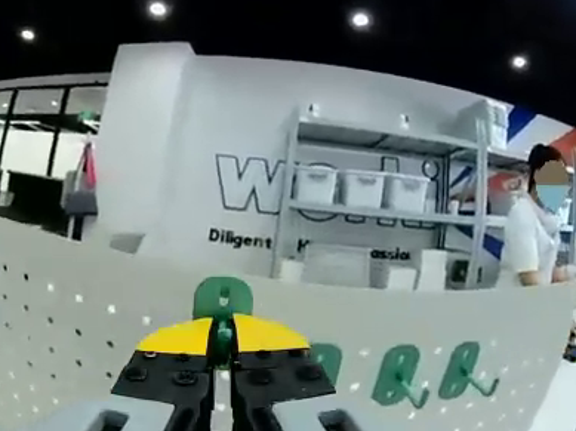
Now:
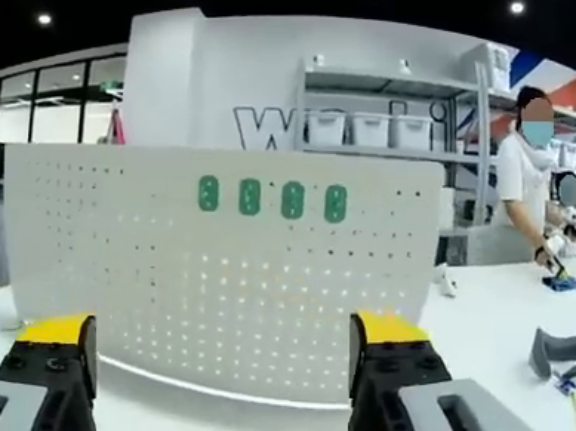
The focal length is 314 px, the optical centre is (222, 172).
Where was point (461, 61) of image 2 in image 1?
[458, 118]
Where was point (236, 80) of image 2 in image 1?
[221, 125]
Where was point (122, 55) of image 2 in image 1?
[103, 85]
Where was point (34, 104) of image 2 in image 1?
[9, 125]
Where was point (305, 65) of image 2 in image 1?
[300, 115]
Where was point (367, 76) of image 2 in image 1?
[364, 130]
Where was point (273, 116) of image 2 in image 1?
[257, 166]
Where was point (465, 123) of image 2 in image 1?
[458, 181]
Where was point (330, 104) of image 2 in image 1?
[319, 157]
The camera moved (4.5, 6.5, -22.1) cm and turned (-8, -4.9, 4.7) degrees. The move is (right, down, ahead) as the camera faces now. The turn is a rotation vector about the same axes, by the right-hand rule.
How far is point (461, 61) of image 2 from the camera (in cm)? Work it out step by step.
Match in image 1: (458, 118)
Lens distortion: too large to triangulate
Estimated depth ≈ 221.6 cm
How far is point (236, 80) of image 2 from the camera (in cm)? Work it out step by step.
Match in image 1: (221, 125)
Lens distortion: small
With the camera's turn undone = (221, 125) rotated by (8, 4.9, -4.7) degrees = (242, 78)
Shift in x = 242 - 236 = 6 px, too small to triangulate
Estimated depth ≈ 285.1 cm
